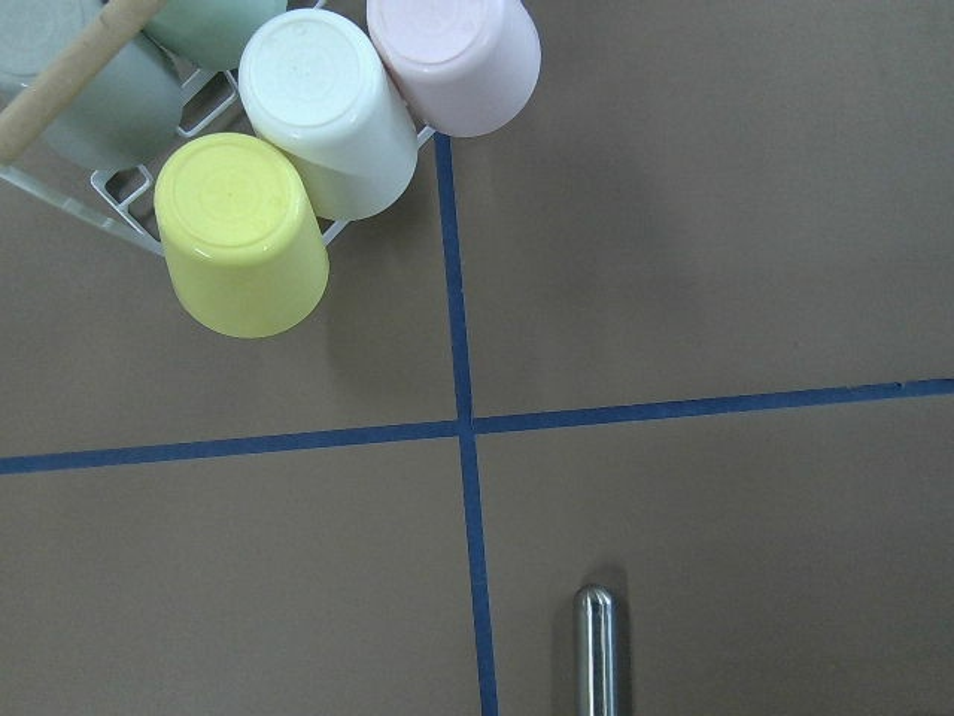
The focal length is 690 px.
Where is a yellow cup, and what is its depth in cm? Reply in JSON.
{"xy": [246, 257], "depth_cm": 27.4}
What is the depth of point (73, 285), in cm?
42.7
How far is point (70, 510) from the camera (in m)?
0.417
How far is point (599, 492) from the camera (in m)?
0.416
